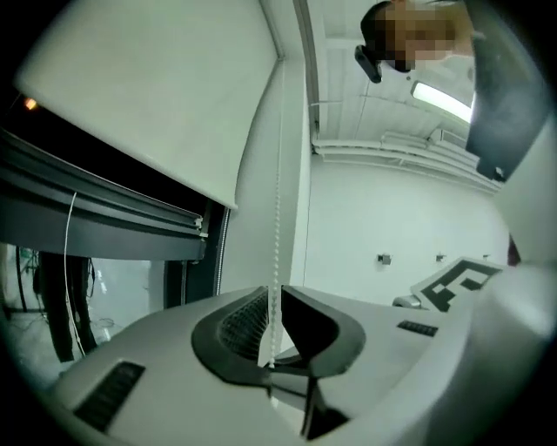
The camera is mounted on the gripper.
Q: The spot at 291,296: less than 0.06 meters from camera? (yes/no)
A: no
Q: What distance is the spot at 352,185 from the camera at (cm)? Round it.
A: It's 172 centimeters away.
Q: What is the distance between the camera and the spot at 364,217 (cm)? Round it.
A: 160 centimeters, roughly.
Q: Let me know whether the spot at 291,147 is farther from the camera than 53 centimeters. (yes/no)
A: no
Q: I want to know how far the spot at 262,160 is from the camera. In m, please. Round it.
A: The spot at 262,160 sits about 0.44 meters away.
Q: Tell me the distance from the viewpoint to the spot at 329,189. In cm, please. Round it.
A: Roughly 182 centimeters from the viewpoint.
